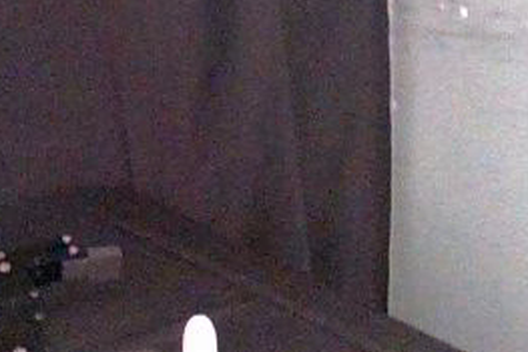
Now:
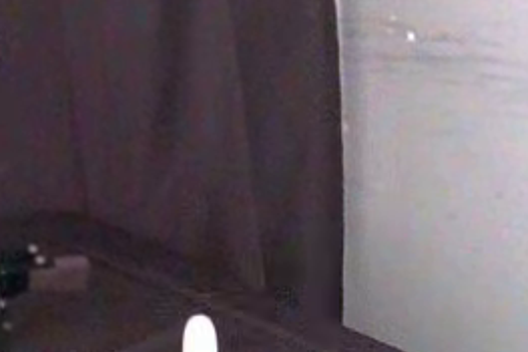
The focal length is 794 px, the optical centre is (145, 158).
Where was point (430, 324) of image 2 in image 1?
[476, 305]
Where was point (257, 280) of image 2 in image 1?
[301, 256]
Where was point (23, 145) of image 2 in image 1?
[66, 120]
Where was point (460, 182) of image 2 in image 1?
[511, 162]
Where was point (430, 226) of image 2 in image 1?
[479, 206]
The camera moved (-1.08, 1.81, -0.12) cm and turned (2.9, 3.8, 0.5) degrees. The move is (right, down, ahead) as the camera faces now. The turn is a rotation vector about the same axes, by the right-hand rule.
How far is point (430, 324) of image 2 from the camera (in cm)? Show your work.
Same point in image 1: (476, 305)
Lens distortion: small
With the camera's turn undone = (476, 305) rotated by (-2.9, -3.8, -0.5) degrees = (420, 340)
Shift in y = 340 - 324 = 16 px
Pixels from centre = 340 - 158 = 182 px
Depth = (focal length · move down - pixels from centre · move ahead) / shift = (794 · 1.81 - 182 · (-0.12)) / 16 = (1437.14 - (-21.84)) / 16 = 1458.98 / 16 = 91.2 cm
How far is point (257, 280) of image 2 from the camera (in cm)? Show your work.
Same point in image 1: (301, 256)
Lens distortion: small
With the camera's turn undone = (301, 256) rotated by (-2.9, -3.8, -0.5) degrees = (249, 295)
Shift in y = 295 - 280 = 15 px
Pixels from centre = 295 - 158 = 137 px
Depth = (focal length · move down - pixels from centre · move ahead) / shift = (794 · 1.81 - 137 · (-0.12)) / 15 = (1437.14 - (-16.44)) / 15 = 1453.58 / 15 = 96.9 cm
